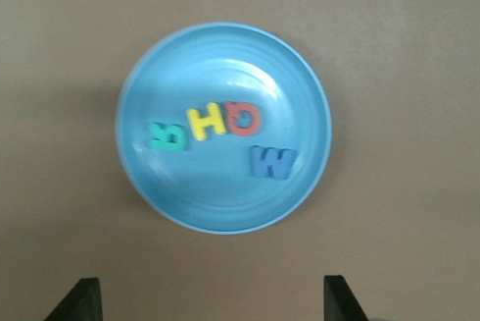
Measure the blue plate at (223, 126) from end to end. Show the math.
True size ≈ 19.7 cm
Edges: (117, 128), (330, 128)
Size in the image = 330 − 117 = 213 px
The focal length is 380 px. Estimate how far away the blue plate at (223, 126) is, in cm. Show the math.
Depth = focal length × true size / size in the image = 380 × 19.7 / 213 = 35.1 cm
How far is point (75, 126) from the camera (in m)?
0.381
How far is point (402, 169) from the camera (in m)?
0.371
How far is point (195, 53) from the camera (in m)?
0.354
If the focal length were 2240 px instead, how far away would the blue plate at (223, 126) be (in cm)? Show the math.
Depth = focal length × true size / size in the image = 2240 × 19.7 / 213 = 207.2 cm
